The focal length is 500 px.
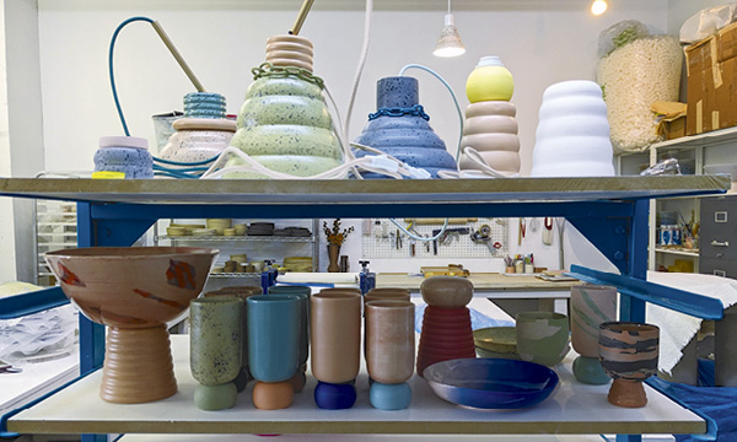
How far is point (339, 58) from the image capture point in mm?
4371

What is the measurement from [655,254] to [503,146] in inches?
148

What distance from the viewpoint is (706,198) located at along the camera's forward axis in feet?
10.3

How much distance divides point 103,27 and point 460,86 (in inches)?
123

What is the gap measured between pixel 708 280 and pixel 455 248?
6.16 ft

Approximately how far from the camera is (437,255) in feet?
13.9

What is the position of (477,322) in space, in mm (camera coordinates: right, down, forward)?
(408, 380, 1881)

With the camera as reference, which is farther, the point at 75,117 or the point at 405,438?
the point at 75,117

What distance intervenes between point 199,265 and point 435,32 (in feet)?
13.4

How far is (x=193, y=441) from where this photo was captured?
966 millimetres

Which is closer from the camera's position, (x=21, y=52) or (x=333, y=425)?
(x=333, y=425)

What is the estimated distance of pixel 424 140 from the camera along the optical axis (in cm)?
89

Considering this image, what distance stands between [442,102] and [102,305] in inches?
155

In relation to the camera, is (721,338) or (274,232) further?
(274,232)

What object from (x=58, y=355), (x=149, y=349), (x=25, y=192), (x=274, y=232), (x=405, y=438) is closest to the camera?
(x=25, y=192)

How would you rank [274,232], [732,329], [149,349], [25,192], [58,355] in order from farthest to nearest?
[274,232], [732,329], [58,355], [149,349], [25,192]

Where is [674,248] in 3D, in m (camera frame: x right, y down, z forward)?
(2.31, 0.21, 3.77)

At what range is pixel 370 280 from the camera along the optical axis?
1.51m

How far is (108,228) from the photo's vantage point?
3.35ft

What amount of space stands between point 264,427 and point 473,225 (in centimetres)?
367

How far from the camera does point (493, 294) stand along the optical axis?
3510mm

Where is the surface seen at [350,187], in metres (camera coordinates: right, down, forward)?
(-0.02, -0.04, 0.66)

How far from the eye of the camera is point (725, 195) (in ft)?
9.95
